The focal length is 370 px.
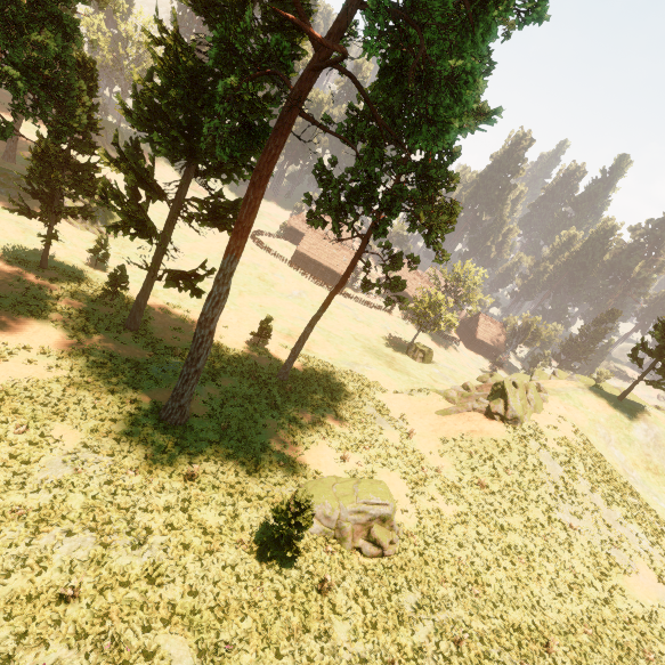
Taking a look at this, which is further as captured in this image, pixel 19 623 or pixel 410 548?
pixel 410 548

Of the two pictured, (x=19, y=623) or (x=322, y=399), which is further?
(x=322, y=399)

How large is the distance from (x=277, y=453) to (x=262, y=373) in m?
10.1

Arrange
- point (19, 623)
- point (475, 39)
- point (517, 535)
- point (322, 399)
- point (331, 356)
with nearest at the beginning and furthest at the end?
point (19, 623) < point (475, 39) < point (517, 535) < point (322, 399) < point (331, 356)

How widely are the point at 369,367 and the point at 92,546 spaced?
106ft

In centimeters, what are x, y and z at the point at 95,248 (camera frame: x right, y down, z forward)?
(-2275, -813, 3497)

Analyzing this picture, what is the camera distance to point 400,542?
64.3ft

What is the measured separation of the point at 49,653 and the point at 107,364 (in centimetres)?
1688

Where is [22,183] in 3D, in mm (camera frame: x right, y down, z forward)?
(-33864, -16349, 39678)

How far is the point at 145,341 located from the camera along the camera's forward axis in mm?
28709

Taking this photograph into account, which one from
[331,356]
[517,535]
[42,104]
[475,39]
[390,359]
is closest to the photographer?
[475,39]

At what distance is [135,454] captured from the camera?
58.9 ft

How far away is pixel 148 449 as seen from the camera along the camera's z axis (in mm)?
18587

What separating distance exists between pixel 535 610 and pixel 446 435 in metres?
12.8

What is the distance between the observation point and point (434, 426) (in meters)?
31.7

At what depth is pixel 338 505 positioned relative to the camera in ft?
59.2

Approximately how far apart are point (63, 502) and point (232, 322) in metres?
26.1

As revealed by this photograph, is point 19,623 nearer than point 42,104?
Yes

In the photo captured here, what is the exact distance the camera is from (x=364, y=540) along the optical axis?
1832cm

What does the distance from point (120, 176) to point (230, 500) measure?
63.9 m

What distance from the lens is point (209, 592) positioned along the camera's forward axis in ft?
42.7

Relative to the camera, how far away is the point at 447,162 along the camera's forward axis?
20.7 m

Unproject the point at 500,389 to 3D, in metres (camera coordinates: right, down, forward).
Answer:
(15.36, 5.19, 33.47)
